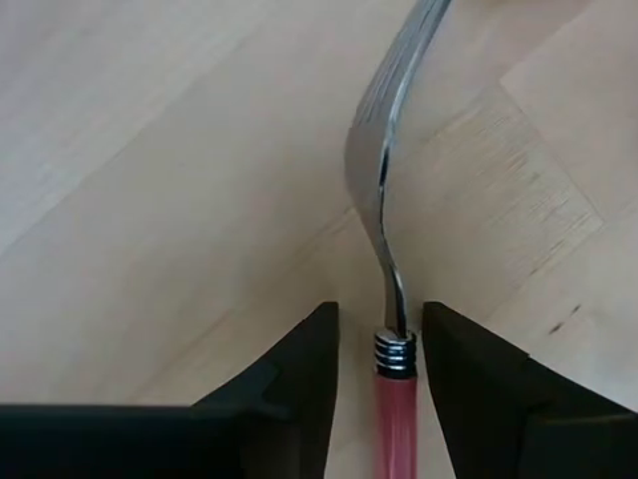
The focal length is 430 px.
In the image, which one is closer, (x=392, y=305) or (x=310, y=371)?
(x=310, y=371)

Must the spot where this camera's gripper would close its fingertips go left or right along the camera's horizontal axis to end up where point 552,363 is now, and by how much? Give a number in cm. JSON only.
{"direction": "right", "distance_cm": 4.5}

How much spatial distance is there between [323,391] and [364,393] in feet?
0.113

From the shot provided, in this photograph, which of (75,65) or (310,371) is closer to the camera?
(310,371)

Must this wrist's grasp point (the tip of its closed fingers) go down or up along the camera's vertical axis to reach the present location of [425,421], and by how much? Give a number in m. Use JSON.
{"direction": "down", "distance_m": 0.026}

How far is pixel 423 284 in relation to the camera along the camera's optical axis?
0.104 m

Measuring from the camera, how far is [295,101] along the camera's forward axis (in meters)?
0.099

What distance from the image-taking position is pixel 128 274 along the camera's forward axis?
0.103 m

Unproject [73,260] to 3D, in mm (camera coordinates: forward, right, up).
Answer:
(102, -57, -5)

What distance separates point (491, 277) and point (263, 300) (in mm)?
56

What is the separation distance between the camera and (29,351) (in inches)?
4.13

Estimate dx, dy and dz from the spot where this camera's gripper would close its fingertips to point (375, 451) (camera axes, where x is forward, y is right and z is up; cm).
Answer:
(0.1, -0.1, -3.4)

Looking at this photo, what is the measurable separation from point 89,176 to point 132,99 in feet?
0.066

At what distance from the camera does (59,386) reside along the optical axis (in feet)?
0.348

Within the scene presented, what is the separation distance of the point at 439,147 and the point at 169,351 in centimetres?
8.1

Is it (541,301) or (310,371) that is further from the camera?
(541,301)

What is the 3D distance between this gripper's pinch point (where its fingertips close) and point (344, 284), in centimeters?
1.4

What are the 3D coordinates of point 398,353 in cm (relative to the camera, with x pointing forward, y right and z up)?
(9.8, 1.8, -2.6)

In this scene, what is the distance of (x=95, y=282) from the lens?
103 millimetres

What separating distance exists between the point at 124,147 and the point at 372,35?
0.202ft

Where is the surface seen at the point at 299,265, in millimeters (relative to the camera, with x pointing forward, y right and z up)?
(103, -4, -6)

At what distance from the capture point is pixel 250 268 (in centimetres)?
10.3

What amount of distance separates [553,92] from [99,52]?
104 mm

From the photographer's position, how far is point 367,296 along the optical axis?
0.342 ft

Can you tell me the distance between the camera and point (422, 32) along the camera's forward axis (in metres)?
0.097
